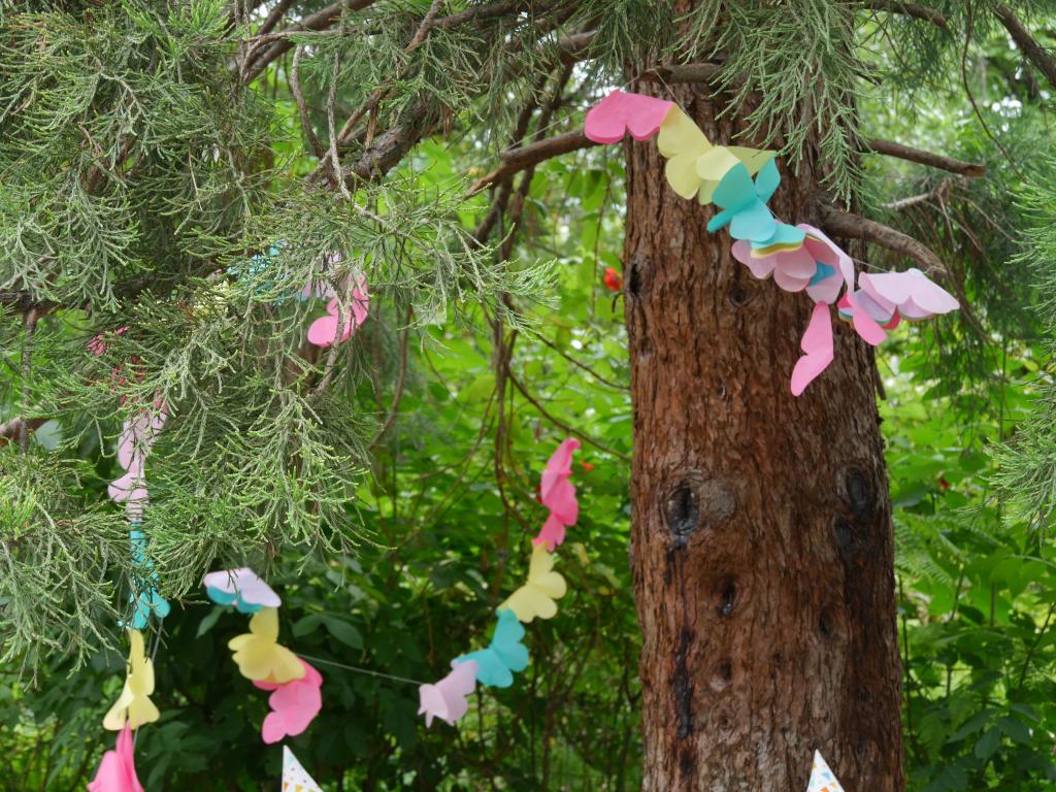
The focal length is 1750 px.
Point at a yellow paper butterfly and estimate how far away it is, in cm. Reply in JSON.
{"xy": [700, 158], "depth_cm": 189.0}
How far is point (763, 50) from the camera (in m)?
1.799
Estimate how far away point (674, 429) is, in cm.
225.2
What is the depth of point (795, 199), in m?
2.266
